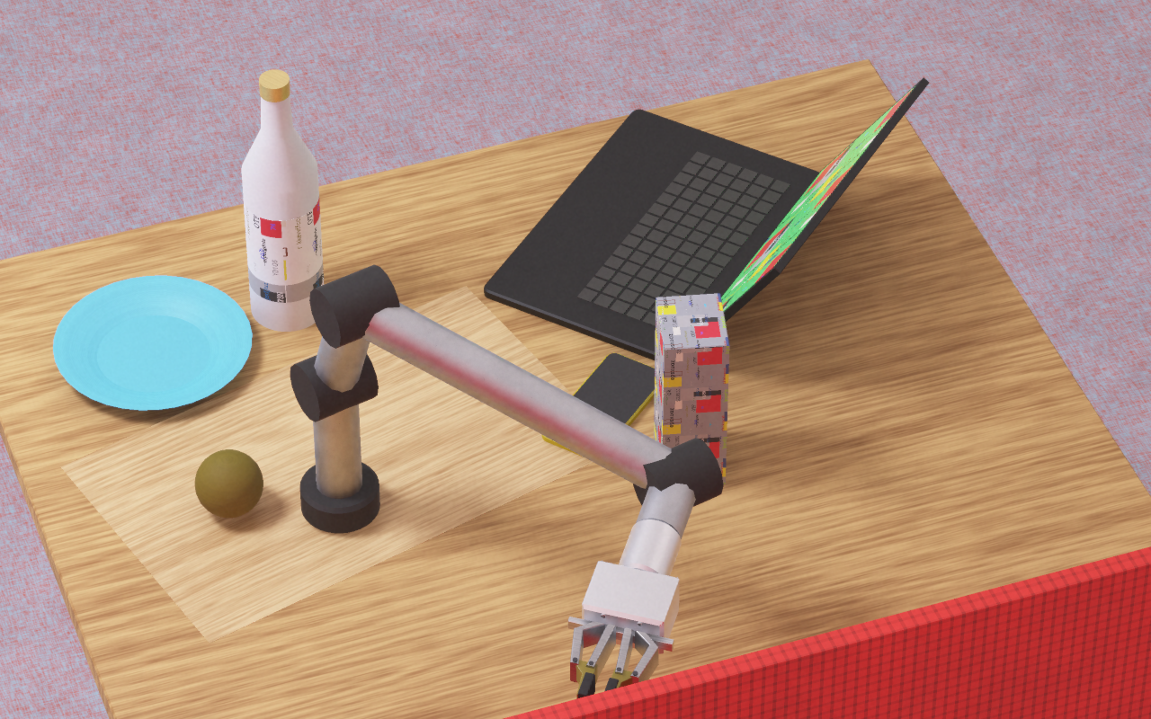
Edge to edge, the ball @ (228, 483) spans 0.07 metres.
The real width of the plate @ (152, 342) is roughly 0.20 metres.
Measured across, the bottle @ (281, 215) comes to 0.07 metres.
The distance from the camera to the ball @ (228, 483) is 4.30 metres.
